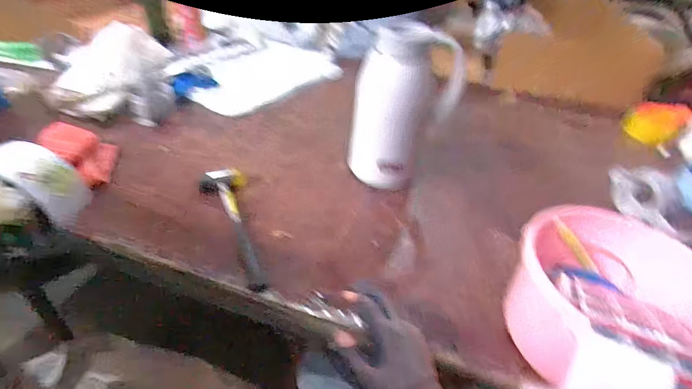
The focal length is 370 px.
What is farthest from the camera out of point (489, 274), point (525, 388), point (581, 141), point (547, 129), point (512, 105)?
point (512, 105)

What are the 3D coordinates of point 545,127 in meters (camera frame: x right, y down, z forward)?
(0.553, -0.185, 1.023)

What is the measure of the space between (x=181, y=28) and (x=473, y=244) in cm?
110.2

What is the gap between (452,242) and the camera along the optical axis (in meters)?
0.608

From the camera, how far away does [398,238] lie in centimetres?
64.0

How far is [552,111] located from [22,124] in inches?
54.04

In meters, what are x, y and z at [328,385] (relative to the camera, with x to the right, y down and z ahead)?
(-0.024, 0.264, 0.512)

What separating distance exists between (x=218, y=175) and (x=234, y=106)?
338 mm

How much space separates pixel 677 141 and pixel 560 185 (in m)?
0.360

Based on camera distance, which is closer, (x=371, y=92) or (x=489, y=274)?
(x=489, y=274)

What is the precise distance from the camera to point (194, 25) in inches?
46.47

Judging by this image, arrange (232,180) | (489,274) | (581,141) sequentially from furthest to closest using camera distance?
(581,141) → (232,180) → (489,274)

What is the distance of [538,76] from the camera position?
1274 mm

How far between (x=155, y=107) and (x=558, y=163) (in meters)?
0.979

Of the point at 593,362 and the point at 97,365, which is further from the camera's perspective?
the point at 97,365

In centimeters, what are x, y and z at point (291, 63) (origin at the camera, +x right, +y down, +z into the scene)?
(-18.1, -43.4, 122.6)

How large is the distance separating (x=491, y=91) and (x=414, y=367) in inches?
40.49

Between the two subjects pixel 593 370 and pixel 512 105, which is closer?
pixel 593 370

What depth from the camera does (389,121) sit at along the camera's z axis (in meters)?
0.677

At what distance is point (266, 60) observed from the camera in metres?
1.232

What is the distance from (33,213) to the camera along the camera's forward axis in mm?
366

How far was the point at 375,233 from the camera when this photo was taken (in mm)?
638

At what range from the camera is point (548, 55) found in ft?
4.447
